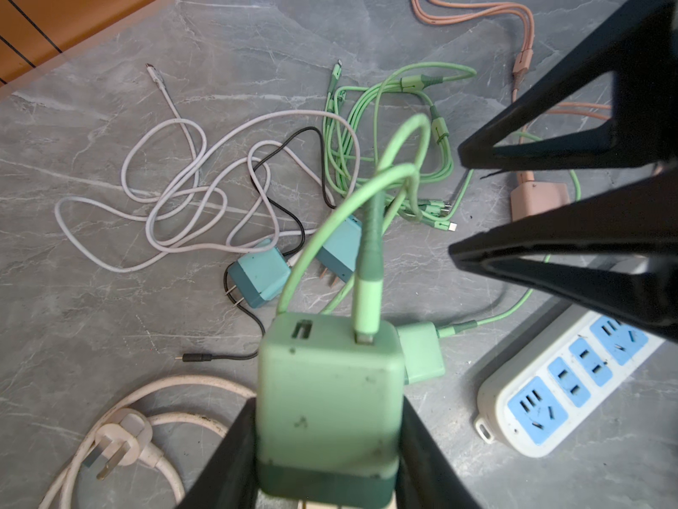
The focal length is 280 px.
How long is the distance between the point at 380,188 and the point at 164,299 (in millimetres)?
259

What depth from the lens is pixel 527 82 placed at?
0.32 m

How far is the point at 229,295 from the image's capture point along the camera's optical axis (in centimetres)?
25.3

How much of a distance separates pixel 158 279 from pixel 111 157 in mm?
139

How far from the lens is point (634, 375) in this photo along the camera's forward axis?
0.26 metres

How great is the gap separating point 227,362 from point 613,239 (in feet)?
0.86

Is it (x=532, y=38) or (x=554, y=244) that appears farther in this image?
(x=532, y=38)

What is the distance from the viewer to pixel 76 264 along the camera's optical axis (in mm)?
264

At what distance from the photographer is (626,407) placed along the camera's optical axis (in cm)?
25.5

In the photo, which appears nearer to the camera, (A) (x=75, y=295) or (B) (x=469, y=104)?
(A) (x=75, y=295)

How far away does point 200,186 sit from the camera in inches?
11.18

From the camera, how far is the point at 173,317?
257 millimetres

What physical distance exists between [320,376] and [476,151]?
0.433 ft

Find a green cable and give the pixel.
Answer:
(367, 282)

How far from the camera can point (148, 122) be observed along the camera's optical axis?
29.8 cm

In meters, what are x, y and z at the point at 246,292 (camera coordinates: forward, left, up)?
(0.238, 0.079, -0.030)

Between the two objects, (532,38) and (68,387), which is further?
(532,38)

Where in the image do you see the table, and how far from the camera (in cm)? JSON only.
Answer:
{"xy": [40, 264], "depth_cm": 26.2}

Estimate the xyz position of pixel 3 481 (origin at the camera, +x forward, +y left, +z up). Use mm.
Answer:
(226, 279, -176)

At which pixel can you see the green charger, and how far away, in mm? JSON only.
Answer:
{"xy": [326, 374], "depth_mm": 73}
